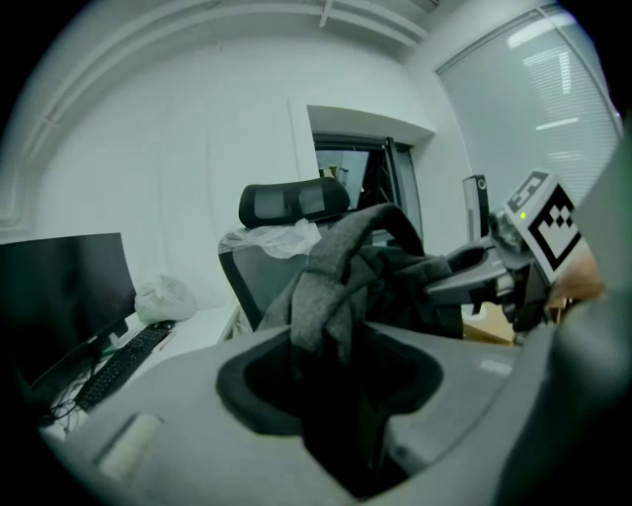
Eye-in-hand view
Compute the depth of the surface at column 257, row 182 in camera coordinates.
64 centimetres

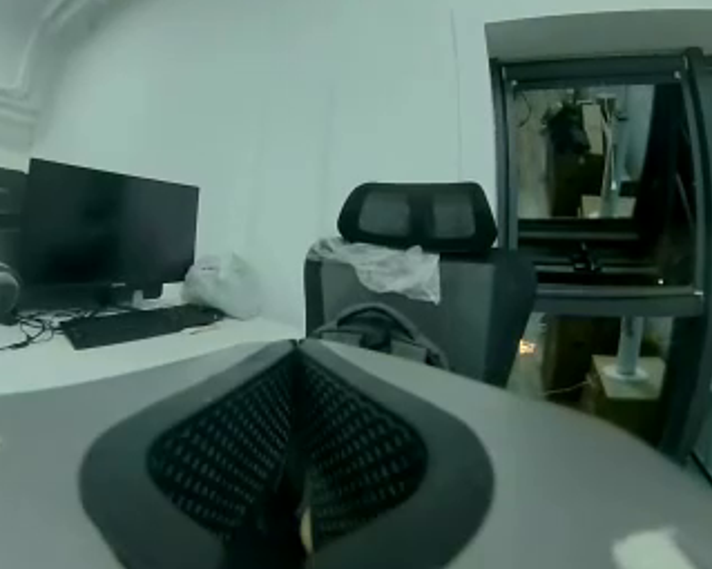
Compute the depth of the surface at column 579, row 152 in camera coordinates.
119 centimetres

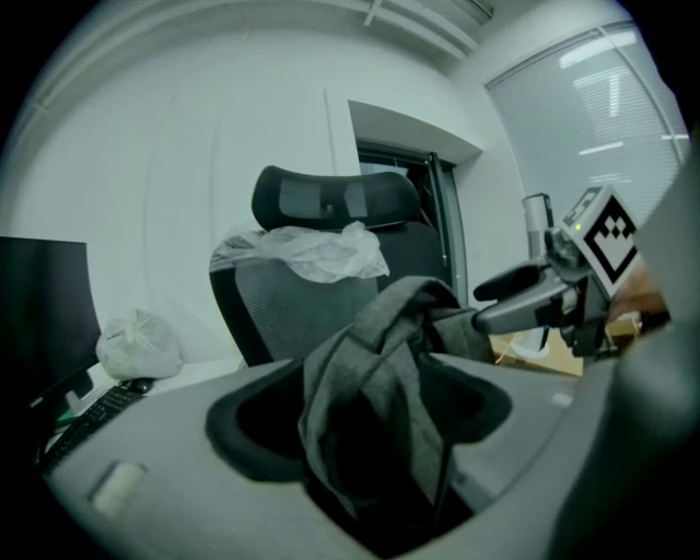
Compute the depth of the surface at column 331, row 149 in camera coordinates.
53 centimetres

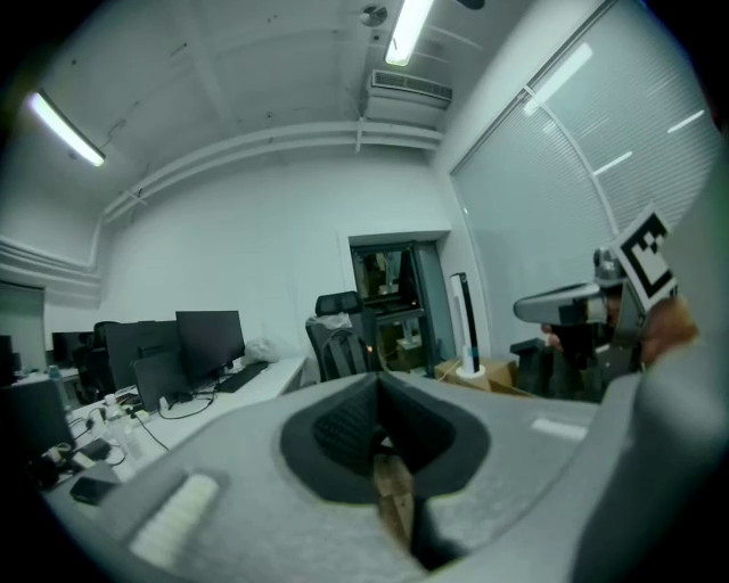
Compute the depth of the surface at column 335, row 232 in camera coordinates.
153 centimetres

